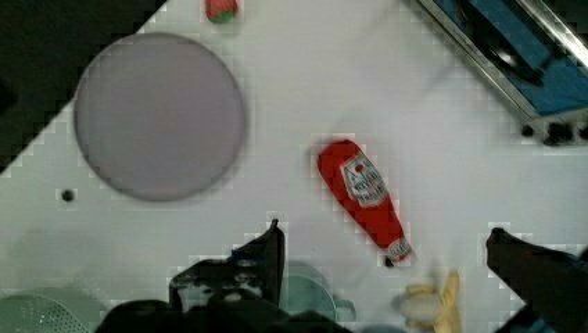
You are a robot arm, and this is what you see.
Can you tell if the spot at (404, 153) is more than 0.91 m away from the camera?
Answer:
No.
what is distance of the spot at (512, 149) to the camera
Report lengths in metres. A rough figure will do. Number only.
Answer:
0.64
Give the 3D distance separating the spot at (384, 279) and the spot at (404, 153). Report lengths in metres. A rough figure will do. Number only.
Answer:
0.19
